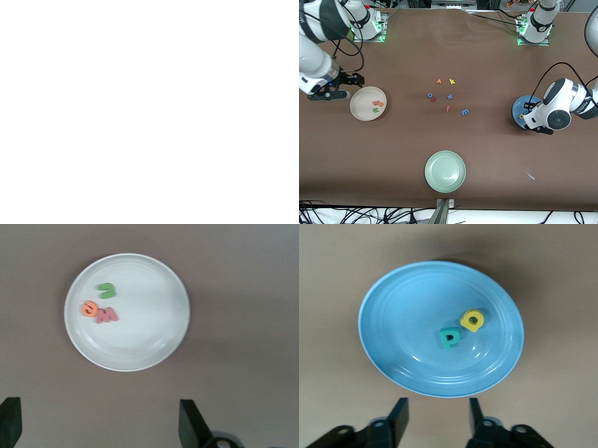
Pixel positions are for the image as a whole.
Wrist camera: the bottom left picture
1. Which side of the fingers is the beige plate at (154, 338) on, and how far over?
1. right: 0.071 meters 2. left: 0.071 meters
1
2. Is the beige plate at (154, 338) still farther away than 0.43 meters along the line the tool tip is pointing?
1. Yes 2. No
2
